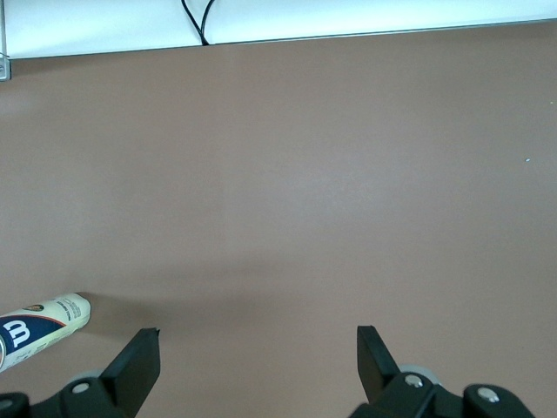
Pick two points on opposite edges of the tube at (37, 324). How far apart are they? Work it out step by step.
Physical size ≈ 6.8 cm
Edges: (28, 307), (49, 346)
Size in the image = √((49 - 28)² + (346 - 307)²) = 44 px
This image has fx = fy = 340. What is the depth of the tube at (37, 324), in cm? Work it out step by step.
Depth = focal length · physical size / size in the image = 340 · 6.8 / 44 = 52.5 cm
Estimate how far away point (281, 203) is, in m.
0.642
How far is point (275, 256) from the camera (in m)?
0.640
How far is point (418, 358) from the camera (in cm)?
63.0
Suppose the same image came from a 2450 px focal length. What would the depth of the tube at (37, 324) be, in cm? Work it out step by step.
Depth = focal length · physical size / size in the image = 2450 · 6.8 / 44 = 378.6 cm
